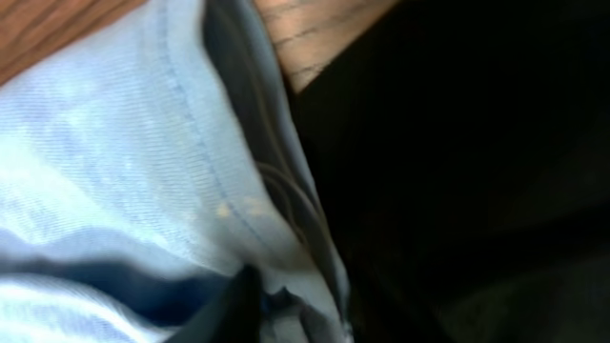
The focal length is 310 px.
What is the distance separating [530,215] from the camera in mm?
82

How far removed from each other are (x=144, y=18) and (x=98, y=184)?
4.8 centimetres

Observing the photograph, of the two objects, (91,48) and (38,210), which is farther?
(38,210)

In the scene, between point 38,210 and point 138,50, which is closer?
point 138,50

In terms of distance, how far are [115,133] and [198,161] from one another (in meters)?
0.025

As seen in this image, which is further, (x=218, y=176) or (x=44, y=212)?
(x=44, y=212)

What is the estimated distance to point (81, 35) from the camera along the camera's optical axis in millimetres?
90

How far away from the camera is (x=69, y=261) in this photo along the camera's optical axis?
0.106 meters

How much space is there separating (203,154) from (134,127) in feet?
0.065

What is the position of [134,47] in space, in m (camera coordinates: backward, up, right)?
(-0.072, 0.029, -0.039)

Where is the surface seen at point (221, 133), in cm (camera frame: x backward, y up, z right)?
(-7.5, 0.9, -2.0)

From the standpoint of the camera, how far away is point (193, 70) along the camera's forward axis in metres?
0.071

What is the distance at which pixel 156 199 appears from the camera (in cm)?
8.6

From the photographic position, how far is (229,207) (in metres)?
0.080

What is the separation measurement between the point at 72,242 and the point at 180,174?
56 mm

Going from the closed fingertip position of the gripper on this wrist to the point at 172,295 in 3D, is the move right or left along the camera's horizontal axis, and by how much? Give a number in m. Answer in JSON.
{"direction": "left", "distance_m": 0.042}

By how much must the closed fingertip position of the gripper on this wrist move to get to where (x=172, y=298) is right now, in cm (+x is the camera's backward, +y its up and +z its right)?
(-0.6, -0.8, -4.2)

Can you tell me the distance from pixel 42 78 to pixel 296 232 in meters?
0.080

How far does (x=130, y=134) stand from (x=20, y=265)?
0.261ft

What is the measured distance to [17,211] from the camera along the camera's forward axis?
101 mm

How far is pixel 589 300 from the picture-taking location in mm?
91

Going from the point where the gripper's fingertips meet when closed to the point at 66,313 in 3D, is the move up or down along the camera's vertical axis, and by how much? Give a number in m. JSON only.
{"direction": "down", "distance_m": 0.017}

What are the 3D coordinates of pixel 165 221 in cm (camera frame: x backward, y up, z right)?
(-8.8, -1.5, -3.9)

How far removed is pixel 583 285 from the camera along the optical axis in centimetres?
8.9

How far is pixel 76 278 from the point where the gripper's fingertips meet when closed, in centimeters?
8.1
